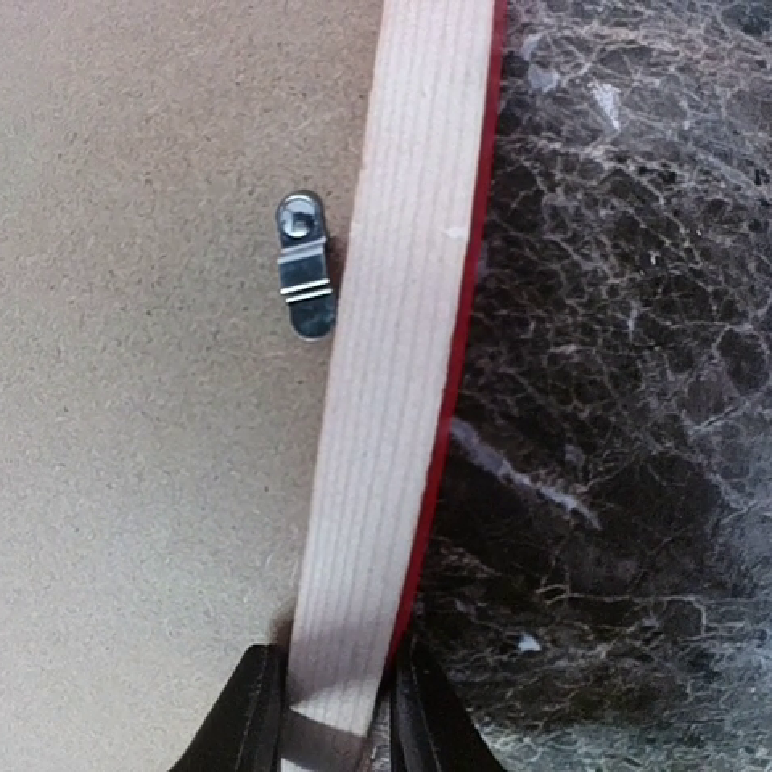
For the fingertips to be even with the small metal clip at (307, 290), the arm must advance 26 mm.
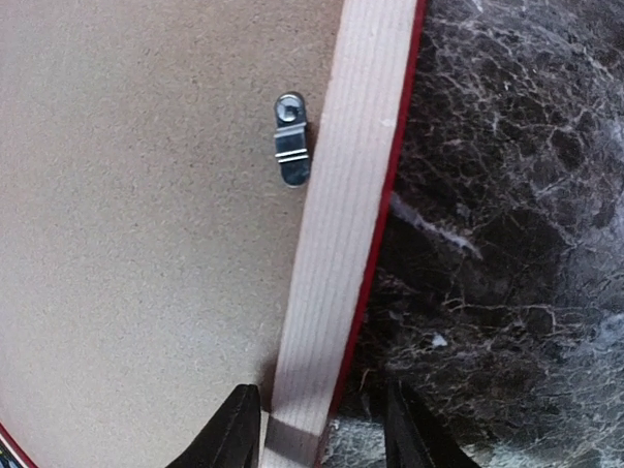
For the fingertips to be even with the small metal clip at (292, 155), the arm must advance 21 mm.
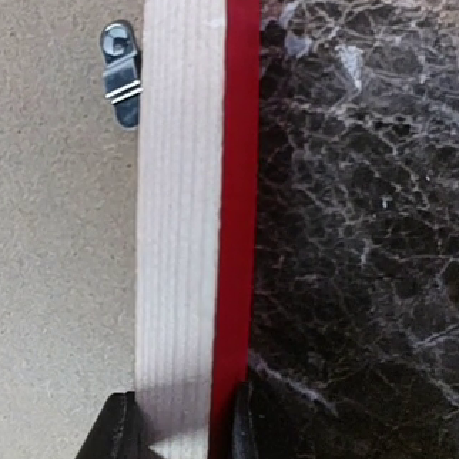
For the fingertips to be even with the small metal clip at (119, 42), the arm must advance 43 mm.
